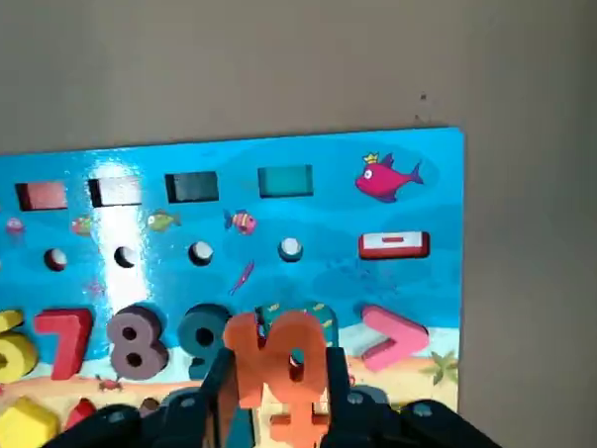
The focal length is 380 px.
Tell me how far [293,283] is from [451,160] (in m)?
0.09

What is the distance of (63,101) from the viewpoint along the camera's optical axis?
18.3cm

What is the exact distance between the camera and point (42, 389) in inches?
8.40

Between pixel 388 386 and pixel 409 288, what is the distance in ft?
0.18

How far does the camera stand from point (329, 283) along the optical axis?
0.611 feet

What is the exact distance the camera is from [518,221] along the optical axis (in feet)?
0.58

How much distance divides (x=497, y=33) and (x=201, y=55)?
0.424 ft

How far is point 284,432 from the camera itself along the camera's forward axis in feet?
0.66

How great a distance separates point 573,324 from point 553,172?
0.08 meters

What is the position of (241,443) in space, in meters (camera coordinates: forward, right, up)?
(0.205, -0.031, -0.119)

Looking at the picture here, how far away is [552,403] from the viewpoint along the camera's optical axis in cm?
19.3

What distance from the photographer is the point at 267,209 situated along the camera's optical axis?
0.18 meters

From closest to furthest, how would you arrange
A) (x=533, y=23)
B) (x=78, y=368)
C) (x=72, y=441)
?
1. (x=72, y=441)
2. (x=533, y=23)
3. (x=78, y=368)

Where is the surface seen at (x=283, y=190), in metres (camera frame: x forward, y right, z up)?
(0.181, -0.007, 0.016)

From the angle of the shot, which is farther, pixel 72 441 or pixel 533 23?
pixel 533 23

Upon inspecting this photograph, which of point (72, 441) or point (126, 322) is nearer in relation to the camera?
point (72, 441)

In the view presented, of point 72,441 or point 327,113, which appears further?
point 327,113

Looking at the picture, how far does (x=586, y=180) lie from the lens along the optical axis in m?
0.17

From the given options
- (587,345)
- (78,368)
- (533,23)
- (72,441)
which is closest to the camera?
(72,441)

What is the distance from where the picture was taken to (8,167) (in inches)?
7.38

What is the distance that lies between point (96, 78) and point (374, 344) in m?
0.18

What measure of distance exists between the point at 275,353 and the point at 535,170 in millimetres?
140

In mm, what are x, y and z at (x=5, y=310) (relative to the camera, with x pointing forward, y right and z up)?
(204, -155, -46)
